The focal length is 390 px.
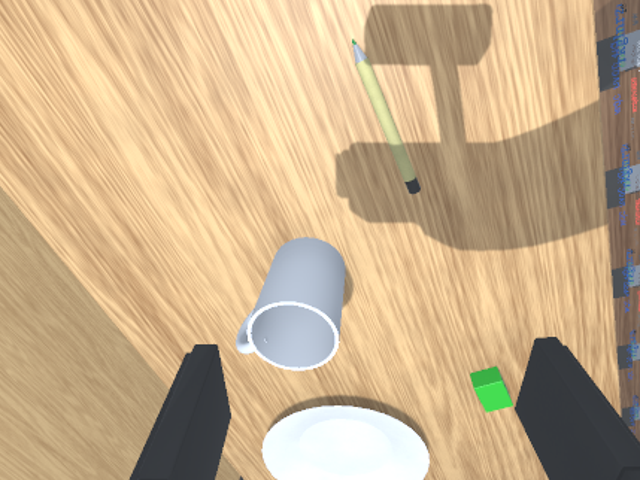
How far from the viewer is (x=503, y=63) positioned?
0.874ft

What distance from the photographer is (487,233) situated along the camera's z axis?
0.34 metres

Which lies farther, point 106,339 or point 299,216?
point 106,339

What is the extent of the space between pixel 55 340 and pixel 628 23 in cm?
122.6

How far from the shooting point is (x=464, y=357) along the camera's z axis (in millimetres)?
413

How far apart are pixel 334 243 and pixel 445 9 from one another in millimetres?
204

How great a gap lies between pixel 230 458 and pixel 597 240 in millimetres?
525

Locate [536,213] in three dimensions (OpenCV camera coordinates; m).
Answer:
(0.185, -0.022, 0.321)

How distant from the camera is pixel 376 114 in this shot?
0.29 m

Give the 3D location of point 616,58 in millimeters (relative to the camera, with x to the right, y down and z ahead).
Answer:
(678, -413, 835)

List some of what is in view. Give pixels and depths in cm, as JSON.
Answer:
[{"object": "mug", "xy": [297, 328], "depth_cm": 35.1}, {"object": "plate", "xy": [345, 455], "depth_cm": 51.8}, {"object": "block", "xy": [491, 389], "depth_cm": 40.5}, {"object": "pen", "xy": [385, 118], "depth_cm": 28.6}]

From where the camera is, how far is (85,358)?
584mm

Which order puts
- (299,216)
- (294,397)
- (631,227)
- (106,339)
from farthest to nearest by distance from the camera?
(631,227) → (106,339) → (294,397) → (299,216)

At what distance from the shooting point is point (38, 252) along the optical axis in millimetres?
560

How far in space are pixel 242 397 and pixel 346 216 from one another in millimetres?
281

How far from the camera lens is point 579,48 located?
25.6 centimetres

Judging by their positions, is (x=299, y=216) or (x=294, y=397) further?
(x=294, y=397)

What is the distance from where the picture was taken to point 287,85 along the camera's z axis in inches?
11.50
